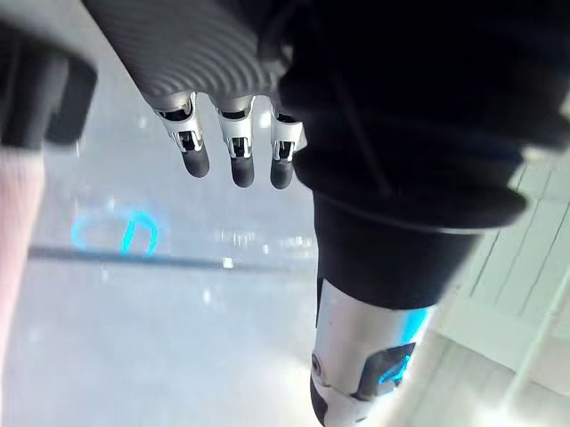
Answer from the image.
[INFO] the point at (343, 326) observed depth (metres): 0.07
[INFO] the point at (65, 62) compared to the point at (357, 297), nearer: point at (357, 297)
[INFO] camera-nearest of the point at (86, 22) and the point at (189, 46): point at (189, 46)
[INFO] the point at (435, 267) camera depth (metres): 0.06
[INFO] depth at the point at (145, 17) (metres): 0.06
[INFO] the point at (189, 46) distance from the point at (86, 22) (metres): 0.12
